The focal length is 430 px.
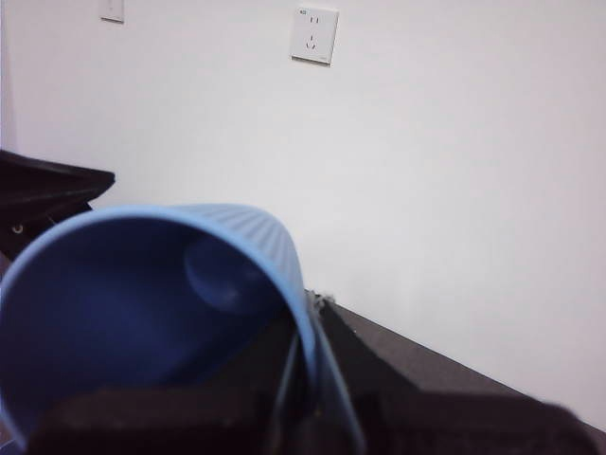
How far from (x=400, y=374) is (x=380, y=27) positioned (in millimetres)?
730

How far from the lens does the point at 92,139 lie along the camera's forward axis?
3.745ft

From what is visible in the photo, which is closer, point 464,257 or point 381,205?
point 464,257

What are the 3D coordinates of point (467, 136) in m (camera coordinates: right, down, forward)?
(0.254, -0.144, 0.694)

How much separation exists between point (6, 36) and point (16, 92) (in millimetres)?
152

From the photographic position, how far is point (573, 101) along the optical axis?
24.20 inches

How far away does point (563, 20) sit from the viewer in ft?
1.967

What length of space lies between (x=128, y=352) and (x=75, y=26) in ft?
3.670

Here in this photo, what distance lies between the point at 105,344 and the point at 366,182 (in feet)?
2.254

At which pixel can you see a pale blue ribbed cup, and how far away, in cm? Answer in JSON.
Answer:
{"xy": [143, 314], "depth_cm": 16.8}

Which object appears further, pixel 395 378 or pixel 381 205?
pixel 381 205

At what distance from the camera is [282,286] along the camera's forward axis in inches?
4.00

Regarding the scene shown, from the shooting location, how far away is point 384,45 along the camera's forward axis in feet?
2.357

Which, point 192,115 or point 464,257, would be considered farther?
point 192,115

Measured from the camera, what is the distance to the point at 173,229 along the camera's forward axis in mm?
171

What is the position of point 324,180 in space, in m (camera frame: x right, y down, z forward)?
(0.027, -0.090, 0.841)

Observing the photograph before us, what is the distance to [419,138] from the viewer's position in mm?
731

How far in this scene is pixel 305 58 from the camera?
0.782 meters
